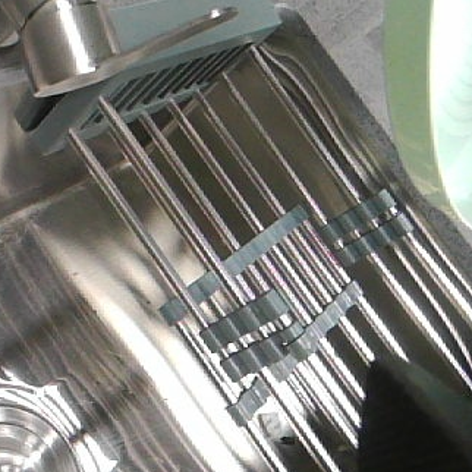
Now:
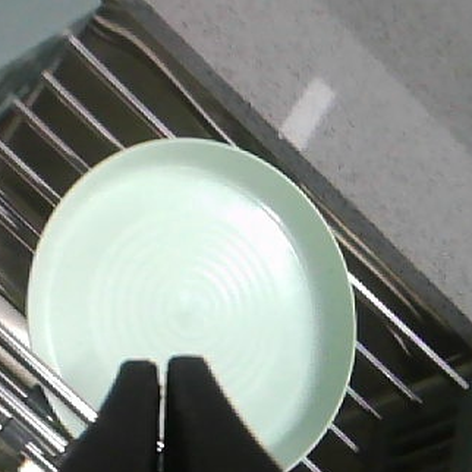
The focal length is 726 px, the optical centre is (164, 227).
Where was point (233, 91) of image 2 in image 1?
[370, 113]
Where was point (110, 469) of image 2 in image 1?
on the gripper
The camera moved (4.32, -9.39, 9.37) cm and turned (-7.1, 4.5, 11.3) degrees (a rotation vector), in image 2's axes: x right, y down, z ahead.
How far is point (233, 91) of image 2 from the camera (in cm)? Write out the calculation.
Match in image 1: (370, 113)
Lens distortion: small
Without the rotation = (370, 113) rotated by (7.1, -4.5, -11.3) degrees = (280, -12)
Parallax in y = -12 - 91 = -103 px
Pixels from centre = -12 - 227 = -239 px
Depth = (focal length × move down - pixels from centre × move ahead) / parallax = (726 × (-9.39) - (-239) × 9.37) / (-103) = (-6817.14 - (-2239.43)) / (-103) = -4577.71 / (-103) = 44.4 cm
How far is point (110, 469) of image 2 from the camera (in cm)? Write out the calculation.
Match in image 1: it moves with the camera, so can't triangulate
Depth by eye ≈ 8.3 cm
